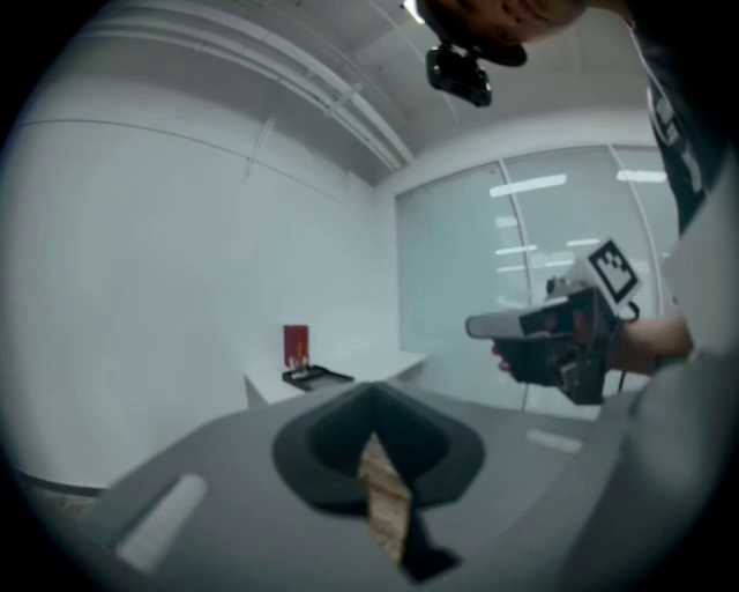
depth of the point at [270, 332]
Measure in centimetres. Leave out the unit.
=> 98.5
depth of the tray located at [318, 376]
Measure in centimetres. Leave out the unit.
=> 83.0
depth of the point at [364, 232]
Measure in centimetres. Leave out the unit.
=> 174.0
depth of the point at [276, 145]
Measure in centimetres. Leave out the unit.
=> 101.9
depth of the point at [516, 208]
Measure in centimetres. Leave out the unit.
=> 101.4
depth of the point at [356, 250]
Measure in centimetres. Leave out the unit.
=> 163.1
